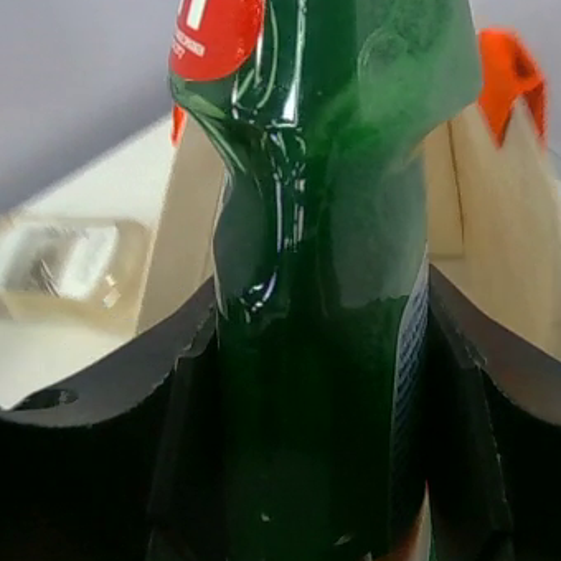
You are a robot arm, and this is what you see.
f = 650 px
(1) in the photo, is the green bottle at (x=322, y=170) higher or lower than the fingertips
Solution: higher
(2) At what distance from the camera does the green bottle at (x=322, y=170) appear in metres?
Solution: 0.080
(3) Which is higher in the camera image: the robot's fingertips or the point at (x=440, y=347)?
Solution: the robot's fingertips
